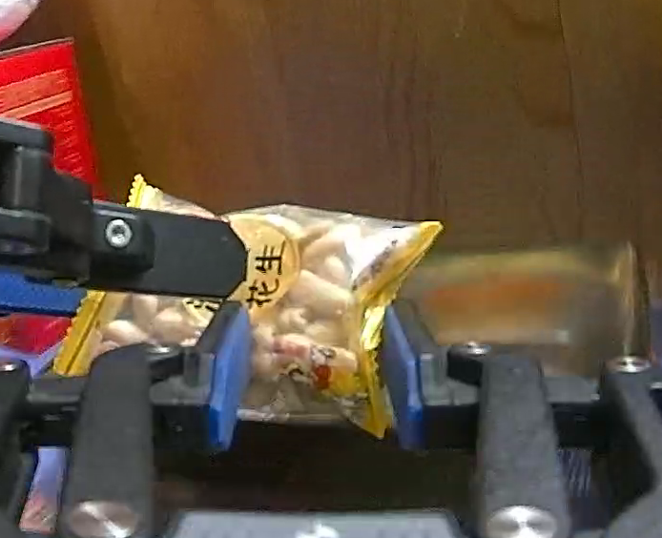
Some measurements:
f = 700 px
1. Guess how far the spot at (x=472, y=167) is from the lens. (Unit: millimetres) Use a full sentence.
The camera is separated from the spot at (x=472, y=167) by 414 mm.
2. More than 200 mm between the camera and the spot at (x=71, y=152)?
Yes
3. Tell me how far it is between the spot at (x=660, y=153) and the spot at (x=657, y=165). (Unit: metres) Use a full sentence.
Between the spot at (x=660, y=153) and the spot at (x=657, y=165), the distance is 0.008 m.
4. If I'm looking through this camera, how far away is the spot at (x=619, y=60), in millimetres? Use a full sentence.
The spot at (x=619, y=60) lies at roughly 350 mm from the camera.
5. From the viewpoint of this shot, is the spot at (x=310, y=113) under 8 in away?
No
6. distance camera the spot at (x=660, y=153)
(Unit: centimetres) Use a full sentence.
The depth of the spot at (x=660, y=153) is 36.4 cm.
